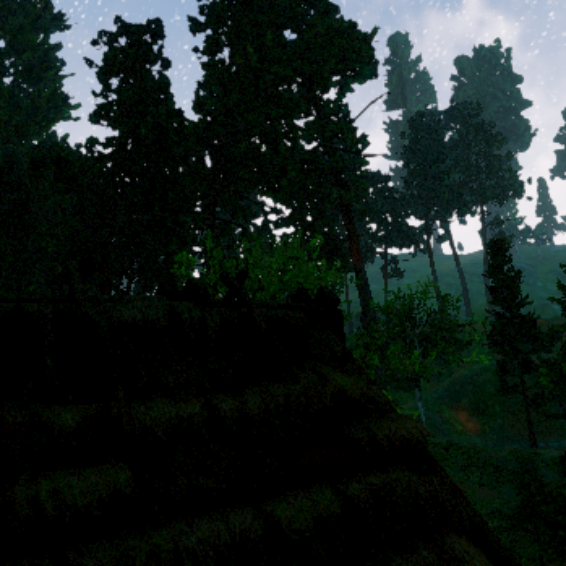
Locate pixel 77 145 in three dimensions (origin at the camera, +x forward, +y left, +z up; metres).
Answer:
(76.25, 31.26, 21.18)

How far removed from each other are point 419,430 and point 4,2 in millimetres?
81146

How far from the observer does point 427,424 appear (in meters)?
45.3

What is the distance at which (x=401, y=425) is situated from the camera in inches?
225

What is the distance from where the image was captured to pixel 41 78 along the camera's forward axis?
6924 centimetres

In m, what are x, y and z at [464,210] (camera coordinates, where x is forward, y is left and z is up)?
(71.72, -25.37, 10.59)

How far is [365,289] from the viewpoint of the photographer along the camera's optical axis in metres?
49.5

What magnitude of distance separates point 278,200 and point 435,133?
42.4m

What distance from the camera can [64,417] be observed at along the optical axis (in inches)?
161

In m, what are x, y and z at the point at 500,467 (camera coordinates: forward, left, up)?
(31.69, -12.30, -10.07)

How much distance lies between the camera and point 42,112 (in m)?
65.9

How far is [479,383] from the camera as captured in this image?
4930 cm

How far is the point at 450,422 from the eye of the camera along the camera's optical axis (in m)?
46.5

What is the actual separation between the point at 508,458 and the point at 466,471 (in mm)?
4494

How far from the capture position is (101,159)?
1780 inches
